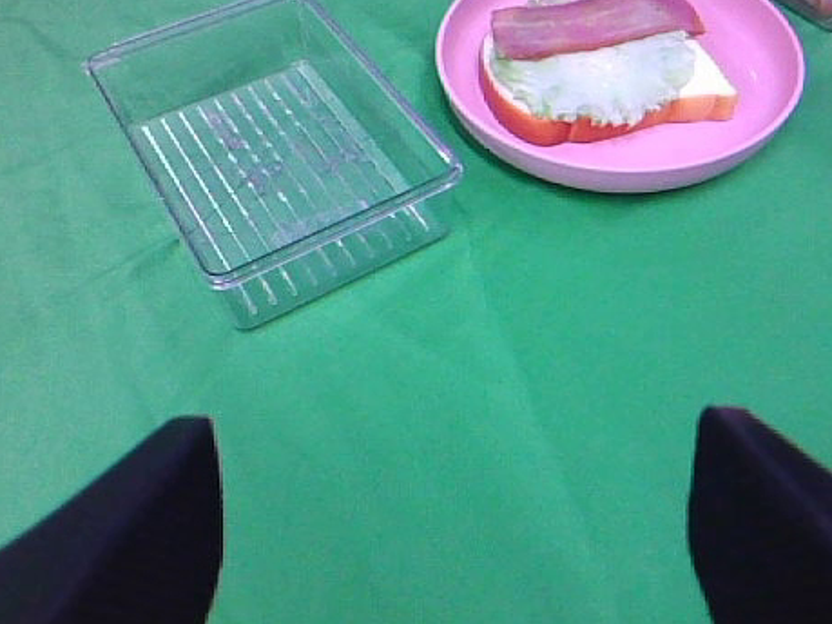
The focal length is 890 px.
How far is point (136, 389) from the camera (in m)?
0.416
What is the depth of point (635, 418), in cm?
40.1
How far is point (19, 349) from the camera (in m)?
0.432
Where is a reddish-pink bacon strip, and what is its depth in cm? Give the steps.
Location: (606, 20)
Endpoints: (494, 37), (691, 8)
Span in pixels = √((691 − 494)² + (37 − 8)²) = 199 px
Actual span ≈ 12.2 cm
Depth = focal length × actual span ÷ span in pixels = 890 × 12.2 ÷ 199 = 54.6 cm
